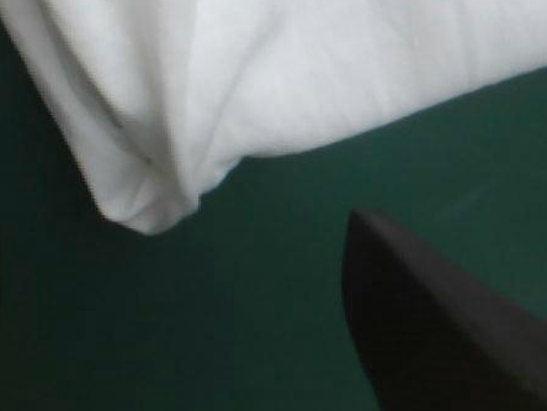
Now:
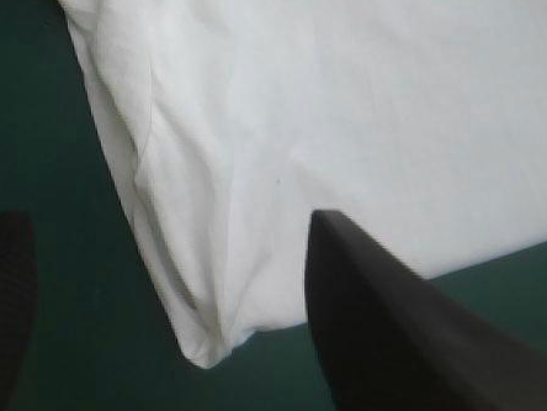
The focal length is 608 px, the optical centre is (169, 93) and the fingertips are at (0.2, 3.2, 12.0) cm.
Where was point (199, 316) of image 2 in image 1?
[130, 138]
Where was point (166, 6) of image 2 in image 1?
out of view
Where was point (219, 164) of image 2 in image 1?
out of view
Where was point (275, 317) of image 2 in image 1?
[281, 134]
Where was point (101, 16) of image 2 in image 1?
out of view
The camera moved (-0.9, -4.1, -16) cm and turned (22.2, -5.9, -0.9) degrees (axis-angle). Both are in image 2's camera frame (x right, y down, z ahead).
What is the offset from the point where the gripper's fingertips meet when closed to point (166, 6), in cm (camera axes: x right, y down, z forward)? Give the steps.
In image 1: out of view, so can't triangulate
Depth by eye ≈ 30.6 cm
Right of the camera = (x − centre x) × depth / focal length = (166 − 169) × 30.6 / 608 = -0.2 cm
Down from the camera = (y − centre y) × depth / focal length = (6 − 93) × 30.6 / 608 = -4.4 cm
From the fingertips = (right, down, depth) − fingertips = (-0.2, -4.4, 30.6) − (0.2, 3.2, 12.0) = (-0.4, -7.6, 18.6) cm
Between the fingers? no
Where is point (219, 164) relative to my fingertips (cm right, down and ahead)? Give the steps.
In image 1: out of view, so can't triangulate
Depth by eye ≈ 27.8 cm
Right of the camera = (x − centre x) × depth / focal length = (219 − 169) × 27.8 / 608 = 2.3 cm
Down from the camera = (y − centre y) × depth / focal length = (164 − 93) × 27.8 / 608 = 3.2 cm
From the fingertips = (right, down, depth) − fingertips = (2.3, 3.2, 27.8) − (0.2, 3.2, 12.0) = (2.1, 0.0, 15.8) cm
Between the fingers? no
